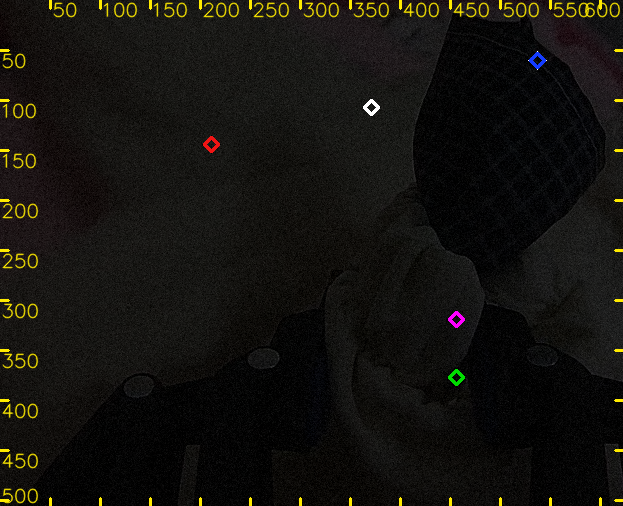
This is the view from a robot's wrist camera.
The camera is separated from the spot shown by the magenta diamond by 8.3 centimeters.
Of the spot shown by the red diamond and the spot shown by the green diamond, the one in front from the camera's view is the spot shown by the green diamond.
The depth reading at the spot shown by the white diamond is 21.5 centimeters.
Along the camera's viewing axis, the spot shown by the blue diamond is 8.6 centimeters out.
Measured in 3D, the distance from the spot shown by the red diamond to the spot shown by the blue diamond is 12.7 centimeters.
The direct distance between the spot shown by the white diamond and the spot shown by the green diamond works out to 16.7 centimeters.
